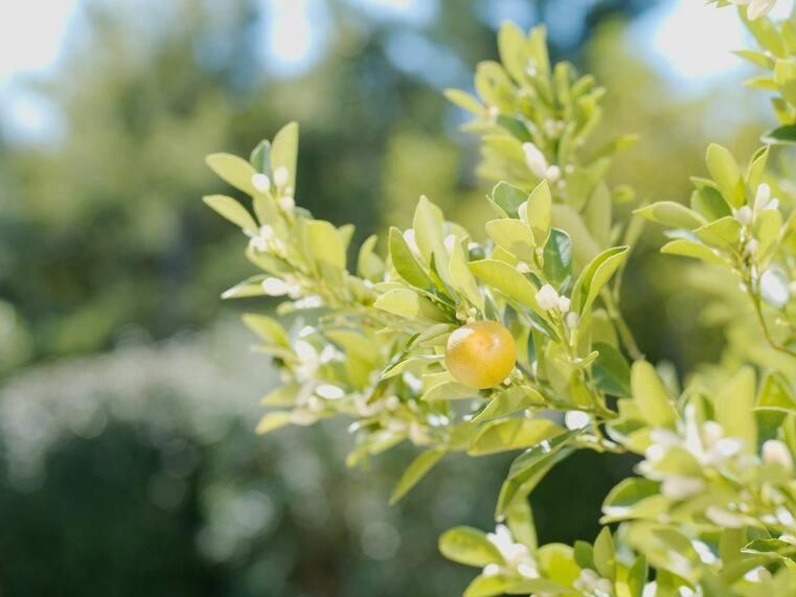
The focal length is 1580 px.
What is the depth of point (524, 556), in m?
0.949
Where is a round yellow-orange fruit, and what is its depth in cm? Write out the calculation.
Pixel: (480, 353)
Endpoints: (449, 369), (512, 339)
Apparent size = √((512 − 449)² + (369 − 339)²) = 70 px
Physical size ≈ 3.4 cm
Depth = focal length × physical size ÷ apparent size = 1580 × 3.4 ÷ 70 = 76.7 cm
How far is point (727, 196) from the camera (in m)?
0.860
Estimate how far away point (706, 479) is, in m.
0.650
